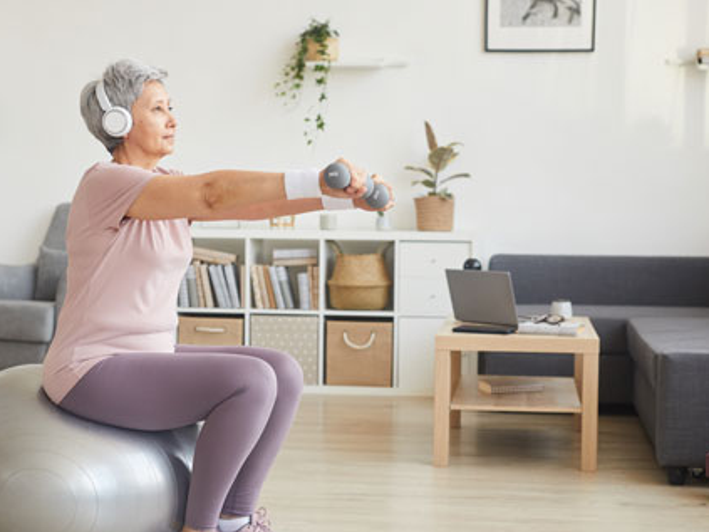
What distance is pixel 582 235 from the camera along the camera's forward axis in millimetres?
5594

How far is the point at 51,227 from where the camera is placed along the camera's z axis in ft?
18.8

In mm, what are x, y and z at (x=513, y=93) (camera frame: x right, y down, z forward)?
(753, -816, 5604)

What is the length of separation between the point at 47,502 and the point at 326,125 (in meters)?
3.56

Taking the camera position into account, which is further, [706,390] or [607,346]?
[607,346]

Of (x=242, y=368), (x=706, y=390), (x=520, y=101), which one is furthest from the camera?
(x=520, y=101)

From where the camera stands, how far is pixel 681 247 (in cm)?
553

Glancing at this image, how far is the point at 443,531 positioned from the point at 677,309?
248cm

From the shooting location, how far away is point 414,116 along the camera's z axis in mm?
5672

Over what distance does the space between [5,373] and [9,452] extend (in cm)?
30

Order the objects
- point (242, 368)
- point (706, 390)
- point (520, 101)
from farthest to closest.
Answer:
point (520, 101) → point (706, 390) → point (242, 368)

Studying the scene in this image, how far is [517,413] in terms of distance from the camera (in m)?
4.92

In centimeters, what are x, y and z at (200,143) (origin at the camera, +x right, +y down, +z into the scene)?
(-76, -60, 578)

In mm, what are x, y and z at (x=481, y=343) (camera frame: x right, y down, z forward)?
(408, 247, 3776)

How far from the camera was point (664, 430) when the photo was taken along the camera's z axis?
354 centimetres

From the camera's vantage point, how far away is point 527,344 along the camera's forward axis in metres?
3.73

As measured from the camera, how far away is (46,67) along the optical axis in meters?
5.87

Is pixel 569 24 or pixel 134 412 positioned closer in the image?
pixel 134 412

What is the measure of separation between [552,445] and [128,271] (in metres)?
2.18

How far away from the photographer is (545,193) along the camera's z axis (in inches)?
221

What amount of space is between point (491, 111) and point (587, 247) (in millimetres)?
787

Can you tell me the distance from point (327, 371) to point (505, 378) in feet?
3.98

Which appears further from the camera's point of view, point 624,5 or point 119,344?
point 624,5
